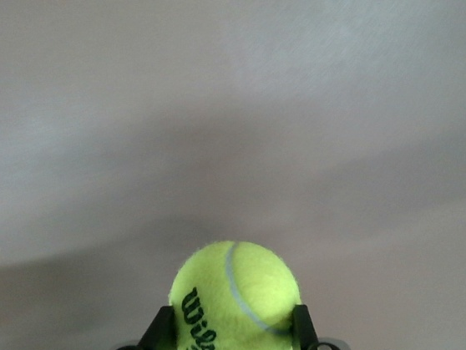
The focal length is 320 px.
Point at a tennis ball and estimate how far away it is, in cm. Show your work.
Location: (235, 292)
Edges: (175, 322), (300, 302)
Size in the image = sqrt((300 - 175)^2 + (322 - 302)^2) = 127 px
Actual size: about 5.6 cm
Distance = focal length * actual size / size in the image = 320 * 5.6 / 127 = 14.1 cm
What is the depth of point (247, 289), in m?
0.132
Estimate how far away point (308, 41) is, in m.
0.228
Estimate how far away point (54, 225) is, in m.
0.279
